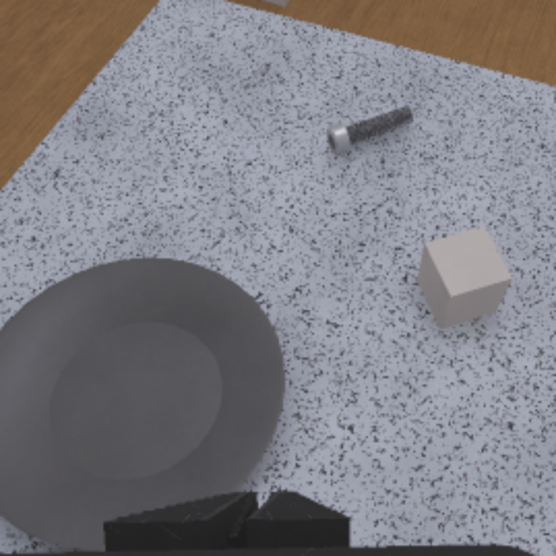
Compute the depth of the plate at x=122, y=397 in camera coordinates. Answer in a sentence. The estimated depth of the plate at x=122, y=397 from the camera is 11.7 inches.
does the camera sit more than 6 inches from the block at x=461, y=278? Yes
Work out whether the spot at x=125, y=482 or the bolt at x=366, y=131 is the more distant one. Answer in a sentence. Comparing the bolt at x=366, y=131 and the spot at x=125, y=482, the more distant object is the bolt at x=366, y=131.
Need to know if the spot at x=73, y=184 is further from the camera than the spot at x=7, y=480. Yes
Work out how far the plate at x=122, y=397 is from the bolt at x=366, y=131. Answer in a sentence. The distance separating the plate at x=122, y=397 and the bolt at x=366, y=131 is roughly 8.8 inches.
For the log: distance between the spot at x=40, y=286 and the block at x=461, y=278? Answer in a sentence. The spot at x=40, y=286 and the block at x=461, y=278 sit about 9.4 inches from each other.
